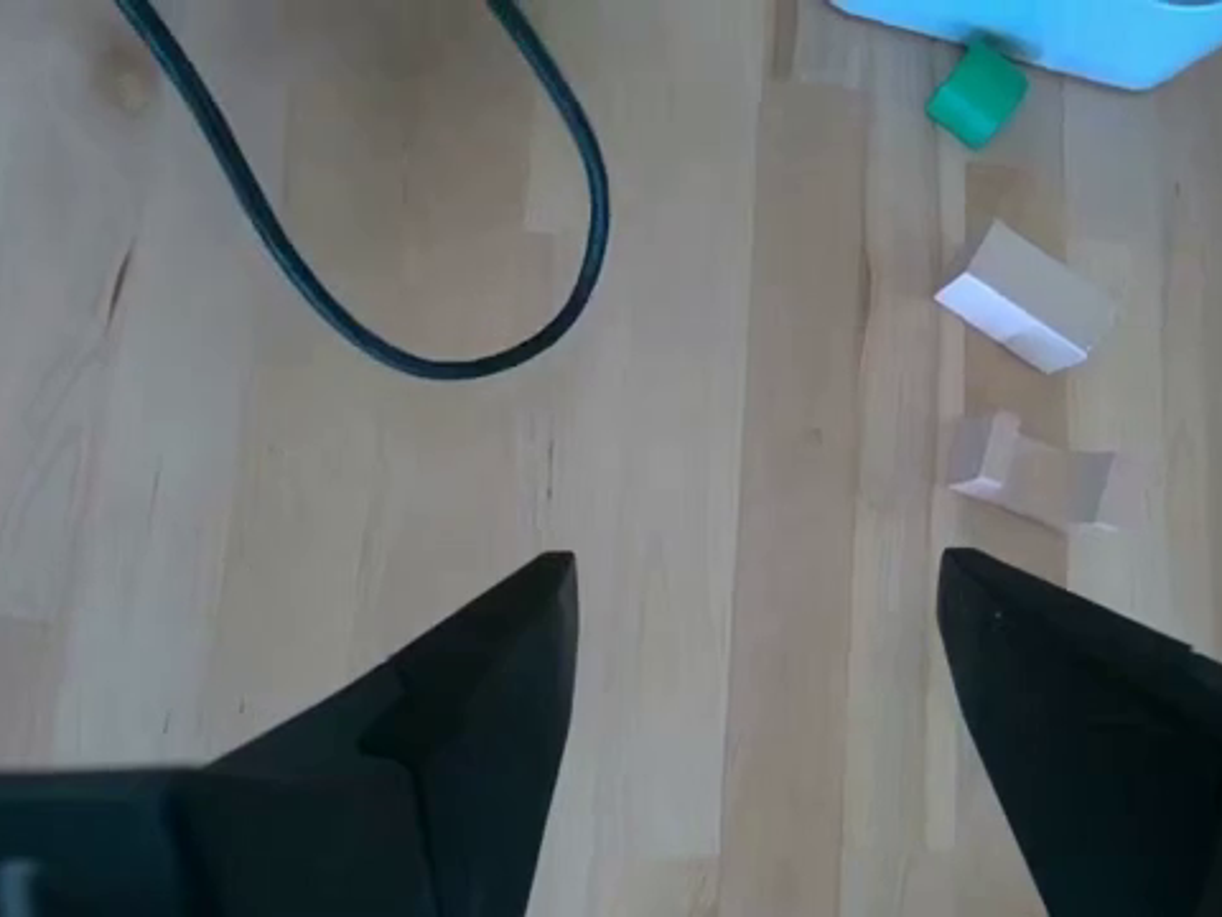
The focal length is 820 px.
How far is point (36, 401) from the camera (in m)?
0.296
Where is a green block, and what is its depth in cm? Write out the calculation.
Position in the image: (976, 100)
Opposite edges: (953, 132), (1004, 59)
Span in the image = √((1004 - 953)² + (132 - 59)²) = 89 px
Actual span ≈ 3.8 cm
Depth = focal length · actual span / span in the image = 820 · 3.8 / 89 = 35.0 cm
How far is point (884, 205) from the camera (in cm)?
35.6
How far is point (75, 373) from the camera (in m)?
0.299
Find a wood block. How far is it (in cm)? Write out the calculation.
Position in the image: (1017, 294)
Opposite edges: (964, 258), (1093, 344)
Span in the image = √((1093 - 964)² + (344 - 258)²) = 155 px
Actual span ≈ 6.3 cm
Depth = focal length · actual span / span in the image = 820 · 6.3 / 155 = 33.3 cm
